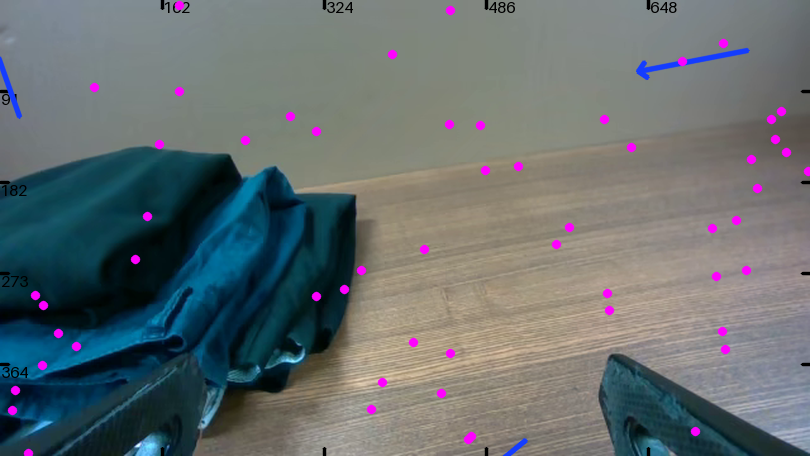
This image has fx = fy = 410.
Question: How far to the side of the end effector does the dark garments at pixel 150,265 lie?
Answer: Left: 16.9 cm

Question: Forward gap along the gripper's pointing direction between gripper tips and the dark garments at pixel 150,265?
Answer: 16.1 cm

